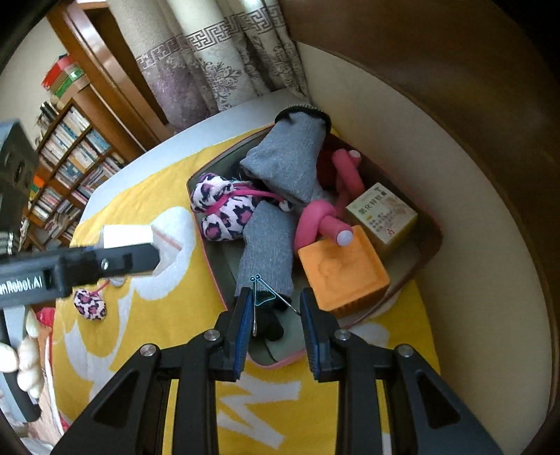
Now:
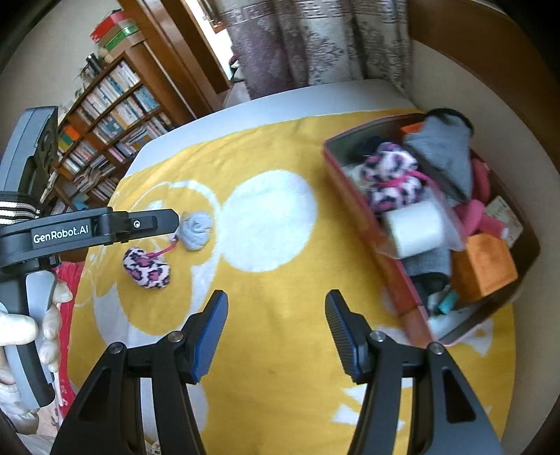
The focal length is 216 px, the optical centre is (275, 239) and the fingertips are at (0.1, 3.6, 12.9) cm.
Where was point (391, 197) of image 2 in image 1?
[213, 223]
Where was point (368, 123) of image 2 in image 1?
[231, 147]
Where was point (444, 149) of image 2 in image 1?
[275, 155]
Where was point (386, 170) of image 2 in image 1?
[199, 201]
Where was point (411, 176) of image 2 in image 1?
[231, 198]
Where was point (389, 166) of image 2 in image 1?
[199, 197]
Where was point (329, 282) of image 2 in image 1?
[200, 304]
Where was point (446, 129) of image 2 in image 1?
[285, 132]
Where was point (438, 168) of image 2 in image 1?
[266, 179]
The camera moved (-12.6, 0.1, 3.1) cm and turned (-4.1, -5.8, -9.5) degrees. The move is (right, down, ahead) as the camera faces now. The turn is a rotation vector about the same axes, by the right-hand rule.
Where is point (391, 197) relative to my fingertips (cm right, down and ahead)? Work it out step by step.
Match in image 1: (213, 223)
Lens distortion: too large to triangulate
Depth by eye ≈ 15.6 cm
Right of the camera ≈ 9.5 cm
Down from the camera ≈ -3.4 cm
From the fingertips = (right, down, depth) - fingertips = (9.5, -3.4, 15.6) - (0.1, 3.6, 12.9) = (9.4, -7.0, 2.7) cm
Between the fingers? no
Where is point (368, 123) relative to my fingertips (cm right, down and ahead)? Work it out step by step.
Match in image 1: (231, 147)
Lens distortion: too large to triangulate
Depth by eye ≈ 22.4 cm
Right of the camera ≈ 11.7 cm
Down from the camera ≈ -14.6 cm
From the fingertips = (right, down, depth) - fingertips = (11.7, -14.6, 22.4) - (0.1, 3.6, 12.9) = (11.6, -18.2, 9.5) cm
Between the fingers? no
